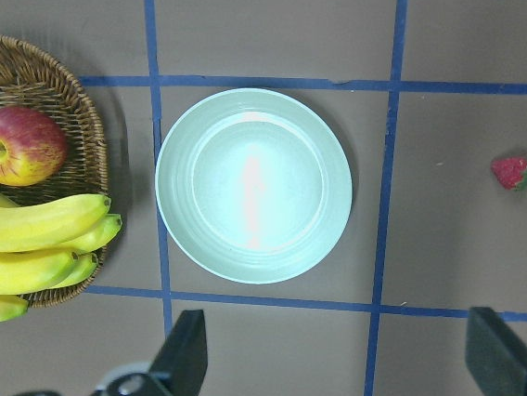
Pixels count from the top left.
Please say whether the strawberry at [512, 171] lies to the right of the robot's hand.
Yes.
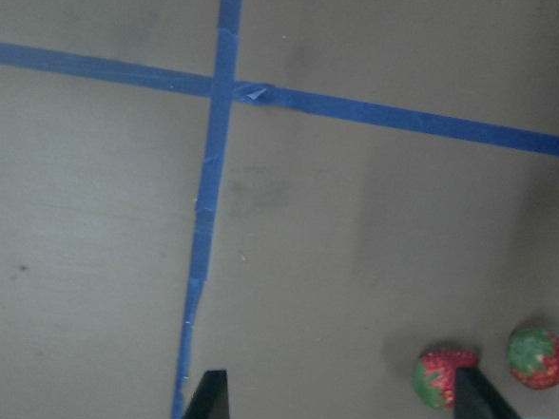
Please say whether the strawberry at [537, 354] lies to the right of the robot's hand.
Yes.
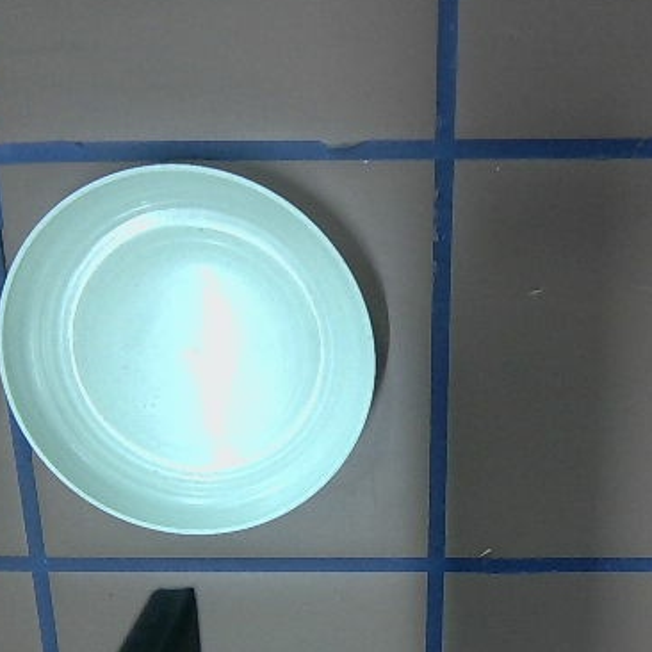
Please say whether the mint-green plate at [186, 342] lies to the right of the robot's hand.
No.
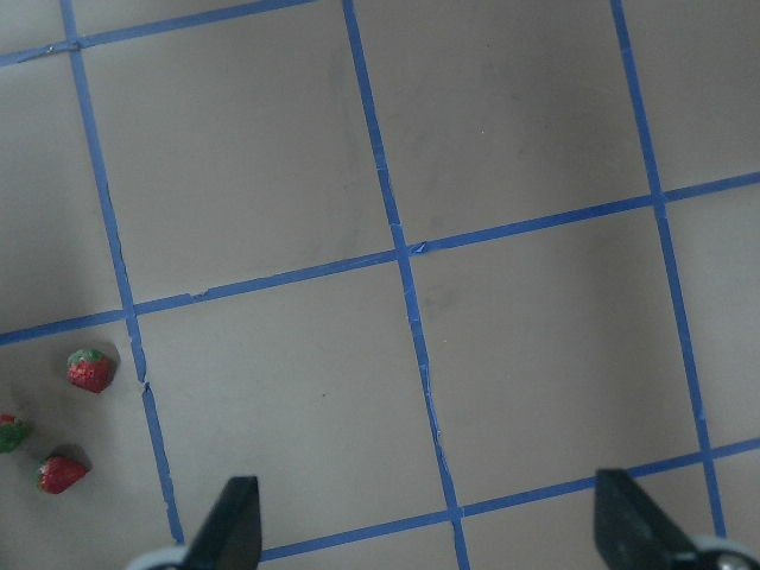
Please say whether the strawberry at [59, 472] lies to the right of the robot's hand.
No.
